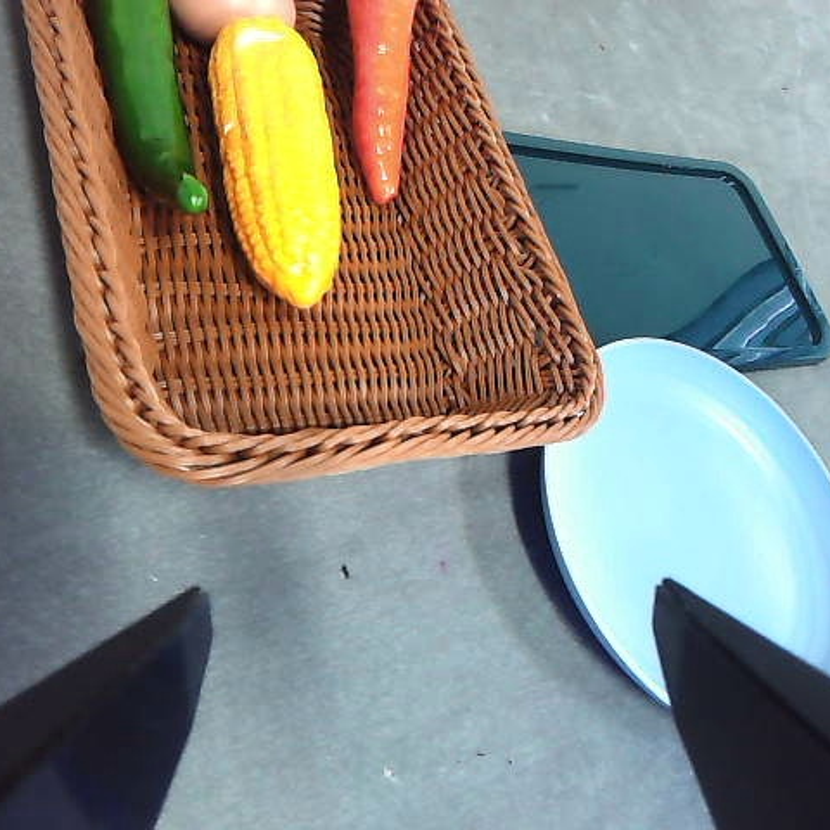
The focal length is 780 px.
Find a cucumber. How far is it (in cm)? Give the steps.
Location: (147, 89)
Edge pixels: (114, 113), (180, 99)
Size in the image = sqrt((180 - 114)**2 + (113 - 99)**2) = 67 px
Real size ~ 2.6 cm
Distance from the camera = focal length * real size / size in the image = 780 * 2.6 / 67 = 30.3 cm
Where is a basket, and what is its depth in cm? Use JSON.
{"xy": [303, 331], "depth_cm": 33.1}
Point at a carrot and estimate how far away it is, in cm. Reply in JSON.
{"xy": [383, 95], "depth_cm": 37.3}
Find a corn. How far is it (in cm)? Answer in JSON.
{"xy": [279, 154], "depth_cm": 30.6}
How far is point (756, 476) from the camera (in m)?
0.447
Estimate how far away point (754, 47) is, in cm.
72.9
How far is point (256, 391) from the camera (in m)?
0.307
